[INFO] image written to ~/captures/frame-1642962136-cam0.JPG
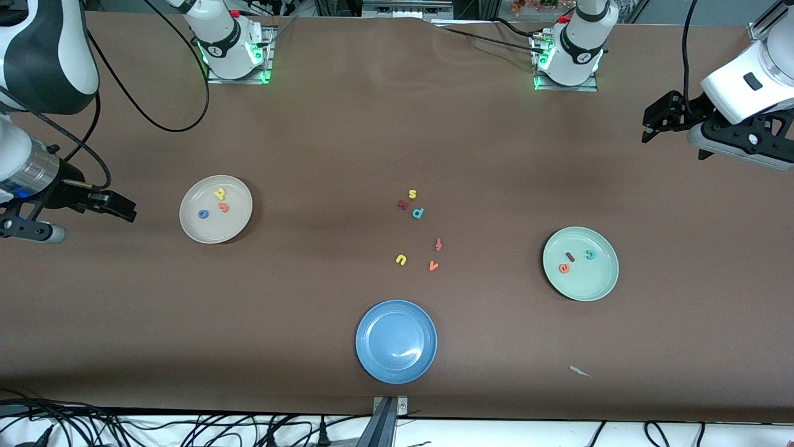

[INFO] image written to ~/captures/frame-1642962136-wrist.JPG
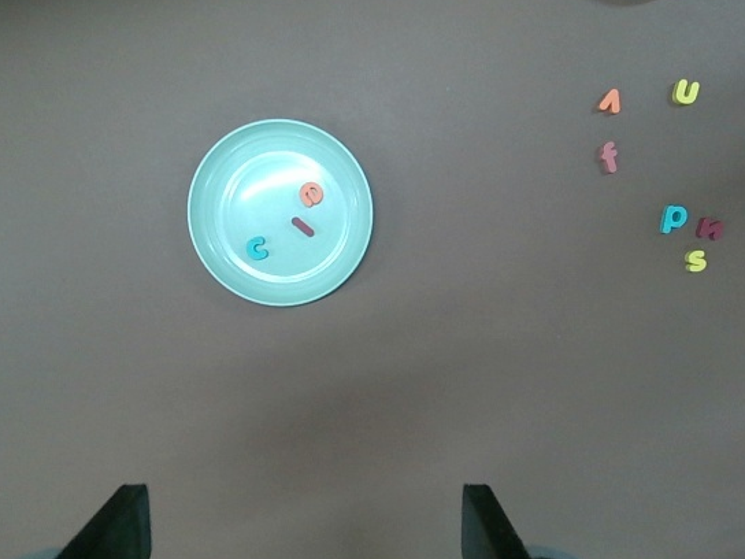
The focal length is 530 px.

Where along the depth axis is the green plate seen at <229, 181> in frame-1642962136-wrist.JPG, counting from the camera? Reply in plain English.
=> 57.7 cm.
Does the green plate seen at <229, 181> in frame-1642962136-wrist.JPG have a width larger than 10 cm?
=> yep
